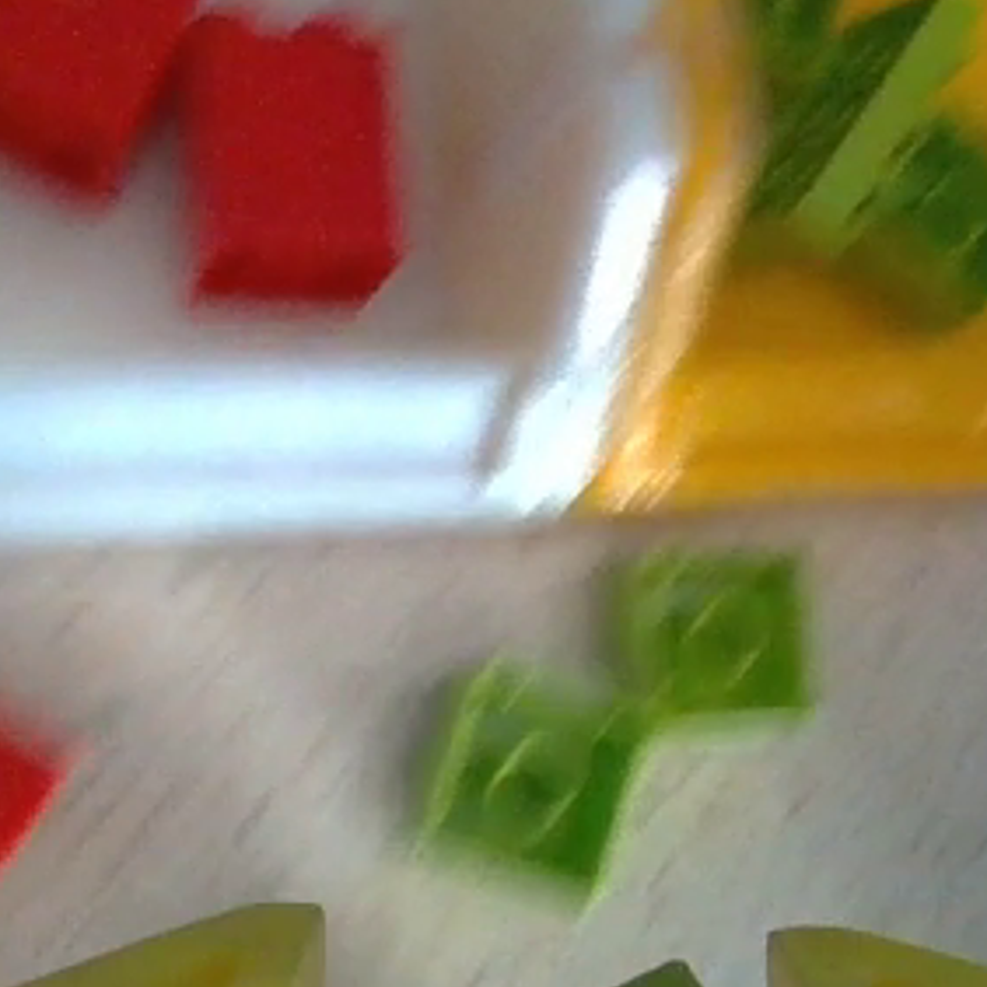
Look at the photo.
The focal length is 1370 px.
**Question:** If I'm facing the camera, should I look to my left or right of the red lego at x=57, y=26 to find the lime green brick at x=530, y=771?
**Answer:** Left

**Question:** Measuring sideways from the red lego at x=57, y=26, which edge of the frame, right or left, could a ruler reach only in the longest distance?
**Answer:** Right

